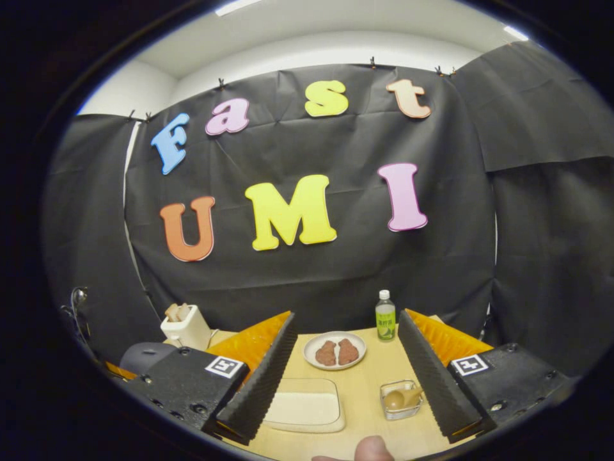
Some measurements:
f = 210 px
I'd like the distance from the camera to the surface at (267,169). 80.8 centimeters
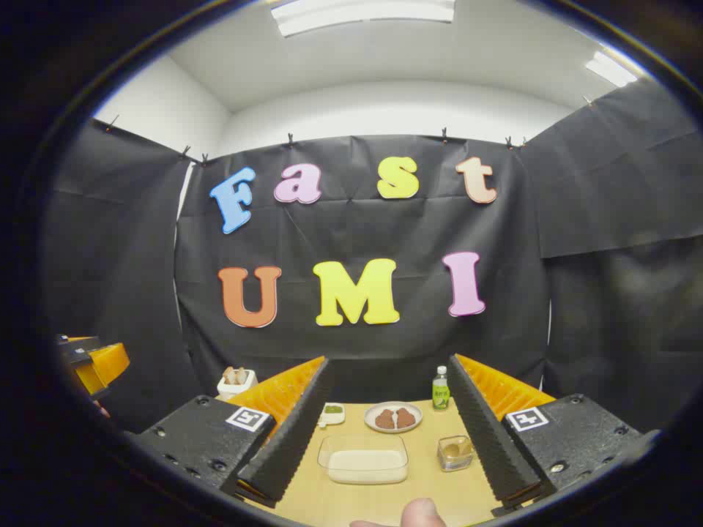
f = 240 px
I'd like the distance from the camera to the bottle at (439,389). 63.8 centimeters
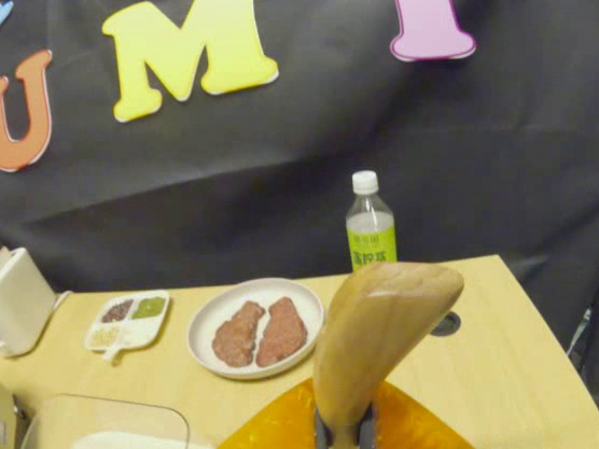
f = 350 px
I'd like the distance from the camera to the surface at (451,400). 29.0 centimeters
